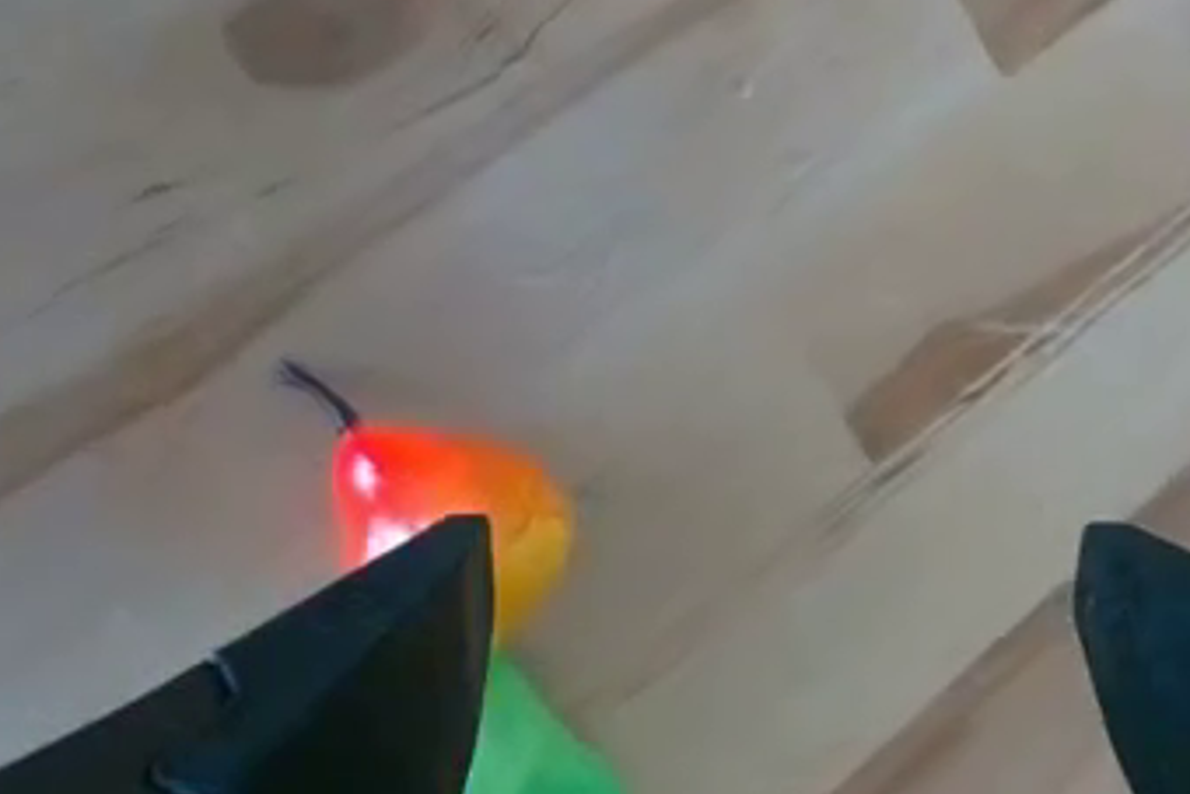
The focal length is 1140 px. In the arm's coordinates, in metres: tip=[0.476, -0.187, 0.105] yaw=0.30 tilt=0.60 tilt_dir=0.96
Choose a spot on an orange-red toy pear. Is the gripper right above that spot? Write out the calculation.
Orange-red toy pear: pixel (414, 473)
Where the gripper would land: (559, 519)
Offset right in the picture ≈ -0.019 m
Offset up in the picture ≈ 0.007 m
Picture right, in the arm's axes = (cos(yaw), sin(yaw)) = (cos(0.30), sin(0.30)) = (0.955, 0.296)
Picture up, in the arm's axes = (-sin(yaw), cos(yaw)) = (-0.296, 0.955)
Move = offset right × picture right + offset up × picture up = -0.019 × (0.955, 0.296) + 0.007 × (-0.296, 0.955) = (-0.020, 0.001) m
Target = tip + move = (0.476, -0.187) + (-0.020, 0.001) = (0.456, -0.186) m
Distance to move = √((-0.020)² + 0.001²) = 0.02002 m
Lined up (within 0.02 m)? 0.02002 ≥ 0.02, so no
